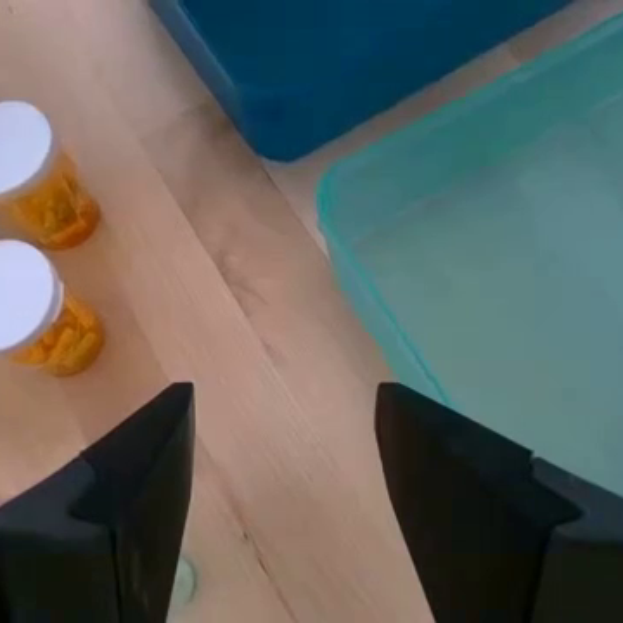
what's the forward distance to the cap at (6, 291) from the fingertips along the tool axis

0.097 meters.

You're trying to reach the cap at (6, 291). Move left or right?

Left.

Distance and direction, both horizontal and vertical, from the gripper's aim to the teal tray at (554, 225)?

Right by 0.136 meters / up by 0.004 meters.

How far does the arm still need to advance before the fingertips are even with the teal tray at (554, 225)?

0.153 meters.

